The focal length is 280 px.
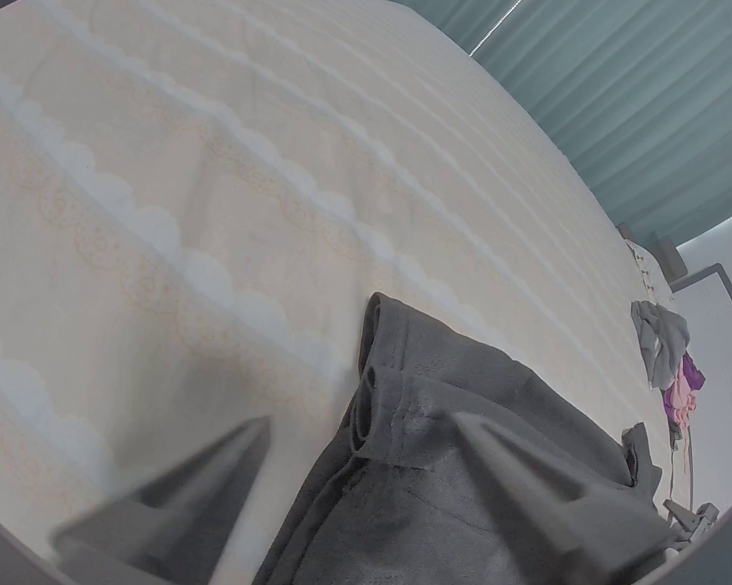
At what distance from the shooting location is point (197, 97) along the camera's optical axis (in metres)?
0.13

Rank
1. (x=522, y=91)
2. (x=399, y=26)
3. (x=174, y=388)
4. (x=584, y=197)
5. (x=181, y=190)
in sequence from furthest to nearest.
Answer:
(x=522, y=91), (x=584, y=197), (x=399, y=26), (x=181, y=190), (x=174, y=388)

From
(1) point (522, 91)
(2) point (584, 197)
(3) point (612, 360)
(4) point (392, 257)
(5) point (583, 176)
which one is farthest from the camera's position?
(5) point (583, 176)

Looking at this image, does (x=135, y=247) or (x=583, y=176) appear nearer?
(x=135, y=247)

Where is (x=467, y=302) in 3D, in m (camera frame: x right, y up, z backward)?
(0.070, -0.007, -0.189)

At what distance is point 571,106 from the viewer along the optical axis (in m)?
1.06

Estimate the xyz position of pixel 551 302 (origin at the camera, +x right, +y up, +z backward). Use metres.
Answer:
(0.197, -0.012, -0.269)

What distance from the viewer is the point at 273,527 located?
83mm

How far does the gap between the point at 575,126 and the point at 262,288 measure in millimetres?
1748

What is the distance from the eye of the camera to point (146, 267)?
0.302ft

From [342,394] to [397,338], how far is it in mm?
36

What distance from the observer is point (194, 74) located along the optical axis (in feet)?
0.46

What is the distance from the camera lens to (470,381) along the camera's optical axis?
0.489 ft

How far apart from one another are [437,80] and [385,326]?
449mm

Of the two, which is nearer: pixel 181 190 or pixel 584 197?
pixel 181 190

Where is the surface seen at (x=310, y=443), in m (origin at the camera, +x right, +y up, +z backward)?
(-0.022, -0.060, -0.103)

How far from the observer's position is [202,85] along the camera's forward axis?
0.14m

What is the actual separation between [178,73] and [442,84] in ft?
1.33

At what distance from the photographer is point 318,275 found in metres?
0.14

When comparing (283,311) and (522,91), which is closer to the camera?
(283,311)

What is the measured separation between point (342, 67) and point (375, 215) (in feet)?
0.64

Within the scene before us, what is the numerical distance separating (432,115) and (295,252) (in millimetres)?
273

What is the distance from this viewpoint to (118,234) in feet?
0.29
